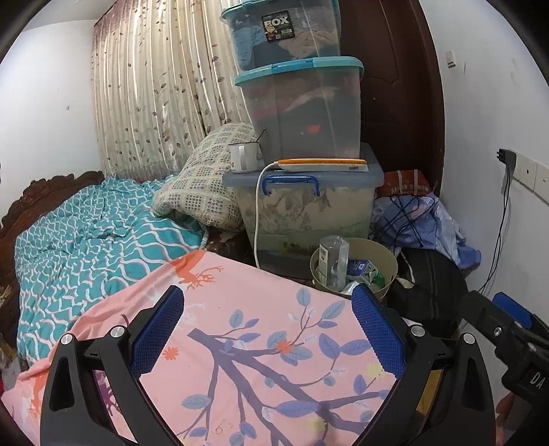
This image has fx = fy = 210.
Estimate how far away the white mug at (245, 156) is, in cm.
59.5
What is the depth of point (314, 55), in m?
0.45
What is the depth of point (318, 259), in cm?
53.6
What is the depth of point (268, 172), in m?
0.53
